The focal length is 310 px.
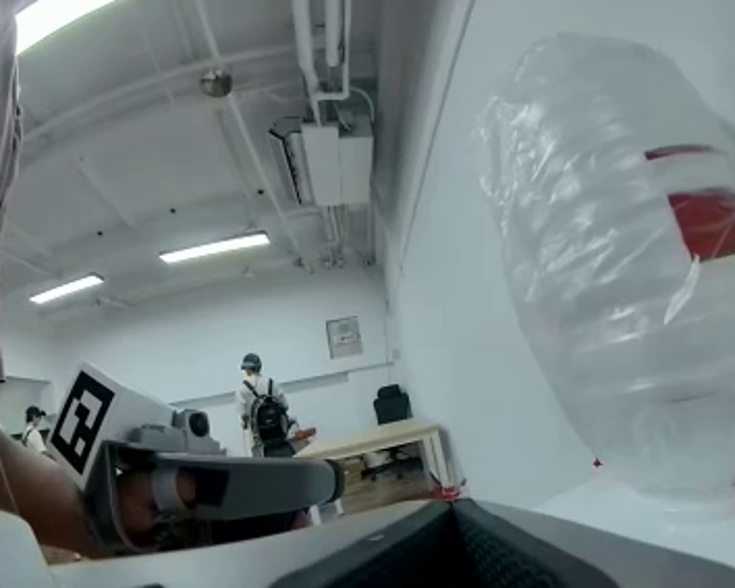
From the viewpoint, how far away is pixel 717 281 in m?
0.134

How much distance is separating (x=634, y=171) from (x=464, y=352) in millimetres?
1315

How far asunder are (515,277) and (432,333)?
1.749 m

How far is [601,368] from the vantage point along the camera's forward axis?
0.209m

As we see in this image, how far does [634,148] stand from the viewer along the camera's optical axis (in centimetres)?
18.4

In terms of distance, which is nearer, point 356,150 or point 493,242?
point 493,242

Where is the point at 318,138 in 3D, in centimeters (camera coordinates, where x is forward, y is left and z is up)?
(228.8, 38.6, 112.7)

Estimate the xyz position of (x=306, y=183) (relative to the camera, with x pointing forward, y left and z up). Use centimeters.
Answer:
(285.8, 56.0, 97.2)

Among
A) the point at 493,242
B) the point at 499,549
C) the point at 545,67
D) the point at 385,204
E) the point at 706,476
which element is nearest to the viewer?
the point at 499,549

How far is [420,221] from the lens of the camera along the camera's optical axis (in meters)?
1.967

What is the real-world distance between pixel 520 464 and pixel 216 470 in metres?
1.112

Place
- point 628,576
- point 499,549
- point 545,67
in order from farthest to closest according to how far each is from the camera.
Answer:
point 545,67
point 499,549
point 628,576

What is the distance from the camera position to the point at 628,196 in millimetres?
185

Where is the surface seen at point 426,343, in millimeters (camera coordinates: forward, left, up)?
(2249, -423, -361)

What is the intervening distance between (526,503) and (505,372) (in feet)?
1.672

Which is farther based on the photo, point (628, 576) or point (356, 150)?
point (356, 150)

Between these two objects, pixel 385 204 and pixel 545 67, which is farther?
pixel 385 204

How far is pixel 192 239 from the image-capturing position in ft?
13.063

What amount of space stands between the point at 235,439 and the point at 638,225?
4.878 meters

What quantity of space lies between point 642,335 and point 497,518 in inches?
7.70

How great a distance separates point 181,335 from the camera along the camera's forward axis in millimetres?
4500

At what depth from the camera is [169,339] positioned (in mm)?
4493

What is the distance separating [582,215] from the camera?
0.217 m
